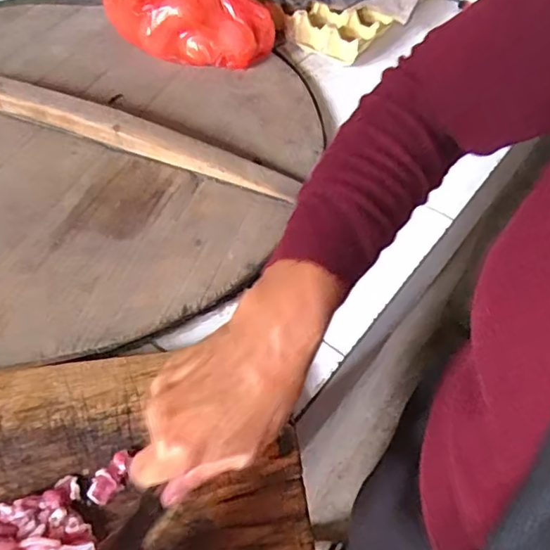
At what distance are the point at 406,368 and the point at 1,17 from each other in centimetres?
102.1

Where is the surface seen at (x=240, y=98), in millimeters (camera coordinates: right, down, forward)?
(-42, -215, 668)

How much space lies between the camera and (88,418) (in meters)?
0.42

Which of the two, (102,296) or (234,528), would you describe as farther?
(102,296)

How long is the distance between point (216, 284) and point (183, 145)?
16.4cm

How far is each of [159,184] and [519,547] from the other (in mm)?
443

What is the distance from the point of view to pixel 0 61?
70.9 cm

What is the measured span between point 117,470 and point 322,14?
652 millimetres

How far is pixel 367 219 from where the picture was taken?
327 millimetres

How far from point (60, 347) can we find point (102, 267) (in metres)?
0.08

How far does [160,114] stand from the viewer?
637mm

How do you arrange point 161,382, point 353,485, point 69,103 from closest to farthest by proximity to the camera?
point 161,382 → point 69,103 → point 353,485

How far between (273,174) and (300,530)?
0.33 meters

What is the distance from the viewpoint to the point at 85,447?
0.41 meters

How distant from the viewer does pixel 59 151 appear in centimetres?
58.8

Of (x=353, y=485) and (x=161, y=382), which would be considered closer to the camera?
(x=161, y=382)

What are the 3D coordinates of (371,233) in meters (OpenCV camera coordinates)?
(0.058, -0.025, 0.329)

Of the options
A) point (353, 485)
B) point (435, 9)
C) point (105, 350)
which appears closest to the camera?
point (105, 350)

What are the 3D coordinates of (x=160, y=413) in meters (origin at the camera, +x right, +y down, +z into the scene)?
(-0.058, 0.069, 0.287)

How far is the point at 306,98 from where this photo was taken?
66.4cm

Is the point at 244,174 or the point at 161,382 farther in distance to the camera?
the point at 244,174

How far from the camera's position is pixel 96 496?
0.39 metres

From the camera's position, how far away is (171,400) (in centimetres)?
28.8
